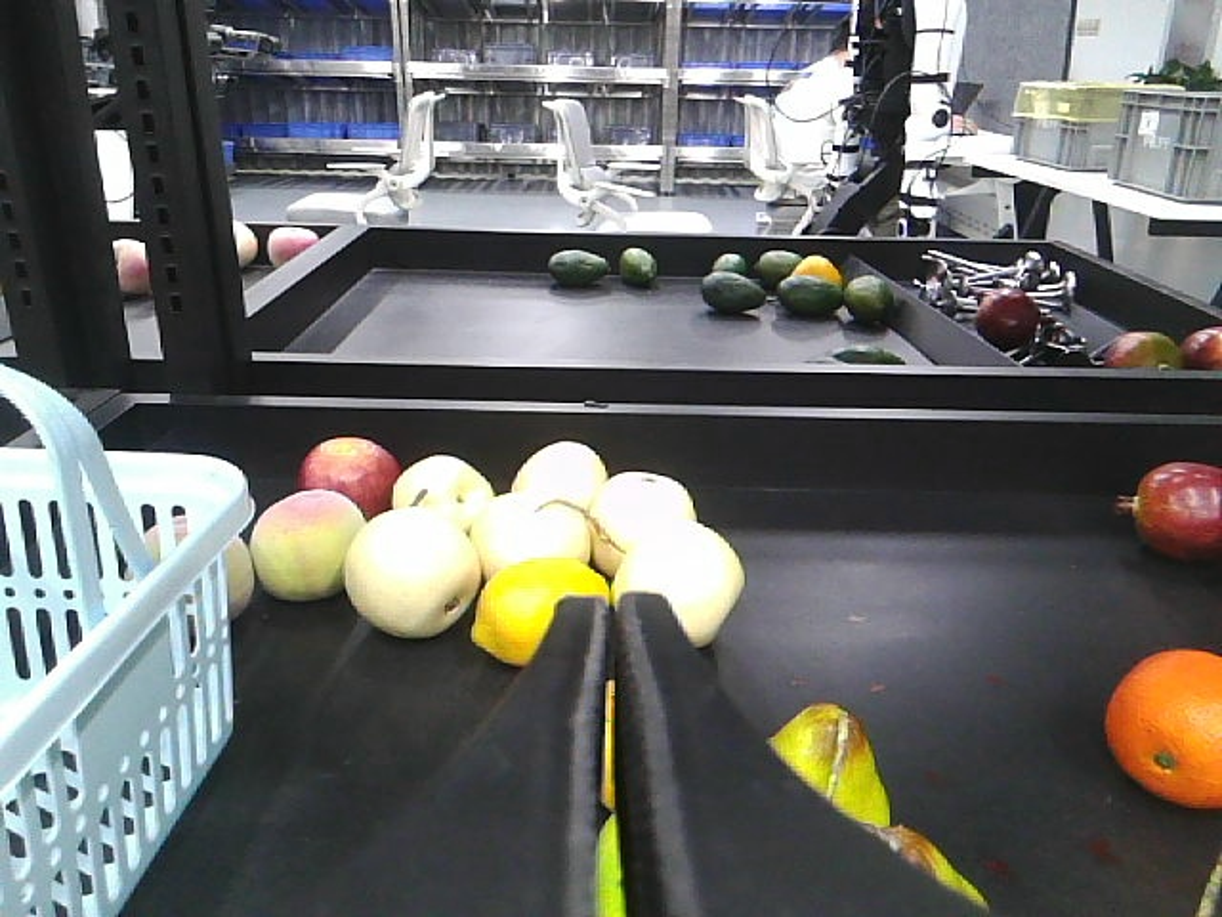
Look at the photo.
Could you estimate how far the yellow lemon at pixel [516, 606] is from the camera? About 56.3cm from the camera.
